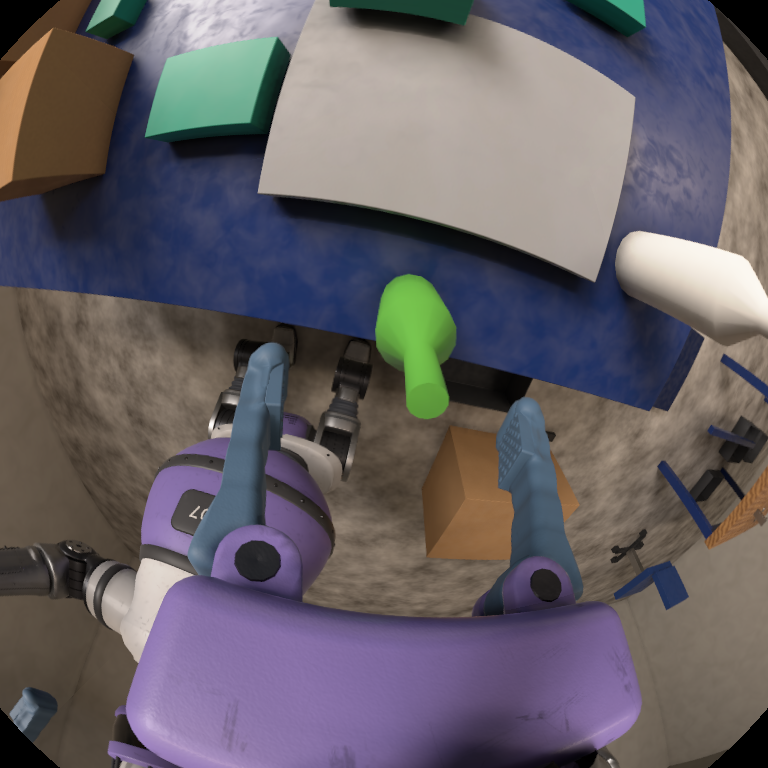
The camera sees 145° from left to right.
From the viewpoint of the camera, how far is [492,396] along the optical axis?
1.340m

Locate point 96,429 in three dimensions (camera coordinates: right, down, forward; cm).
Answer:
(-241.7, 38.3, 171.0)

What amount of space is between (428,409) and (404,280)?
0.189 meters

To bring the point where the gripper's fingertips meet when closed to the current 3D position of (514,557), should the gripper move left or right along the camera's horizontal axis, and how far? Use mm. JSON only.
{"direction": "right", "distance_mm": 32}

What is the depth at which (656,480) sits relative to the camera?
1.798 meters

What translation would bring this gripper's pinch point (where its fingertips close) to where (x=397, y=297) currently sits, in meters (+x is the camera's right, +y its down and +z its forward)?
(0.004, -0.079, 0.114)

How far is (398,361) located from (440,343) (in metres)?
0.035

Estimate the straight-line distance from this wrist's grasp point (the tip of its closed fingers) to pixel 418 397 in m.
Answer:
0.031

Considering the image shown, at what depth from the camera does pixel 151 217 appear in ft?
0.960

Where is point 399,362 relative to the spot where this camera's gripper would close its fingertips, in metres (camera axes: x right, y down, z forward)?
(0.004, -0.022, 0.097)

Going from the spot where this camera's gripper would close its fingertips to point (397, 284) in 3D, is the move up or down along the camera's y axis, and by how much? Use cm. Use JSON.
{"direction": "up", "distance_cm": 10.8}

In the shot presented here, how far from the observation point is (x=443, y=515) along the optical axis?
1279 millimetres

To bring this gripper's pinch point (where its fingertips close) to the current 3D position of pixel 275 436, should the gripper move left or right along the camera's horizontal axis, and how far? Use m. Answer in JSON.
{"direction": "left", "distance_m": 0.046}

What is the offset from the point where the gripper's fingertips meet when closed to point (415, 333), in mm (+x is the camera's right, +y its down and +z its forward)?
(15, -42, 81)

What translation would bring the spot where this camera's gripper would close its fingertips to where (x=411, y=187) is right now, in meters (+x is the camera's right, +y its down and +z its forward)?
(0.020, -0.201, 0.121)

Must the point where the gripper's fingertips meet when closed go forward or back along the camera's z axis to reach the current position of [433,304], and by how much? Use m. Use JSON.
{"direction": "forward", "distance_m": 0.098}

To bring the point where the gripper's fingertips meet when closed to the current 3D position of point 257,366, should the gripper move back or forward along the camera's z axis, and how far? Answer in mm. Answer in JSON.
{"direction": "back", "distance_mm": 25}

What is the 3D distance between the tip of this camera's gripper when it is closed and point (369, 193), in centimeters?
23.4

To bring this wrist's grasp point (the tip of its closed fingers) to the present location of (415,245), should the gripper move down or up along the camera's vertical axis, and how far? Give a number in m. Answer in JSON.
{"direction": "up", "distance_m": 0.165}

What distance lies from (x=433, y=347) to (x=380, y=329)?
52 mm
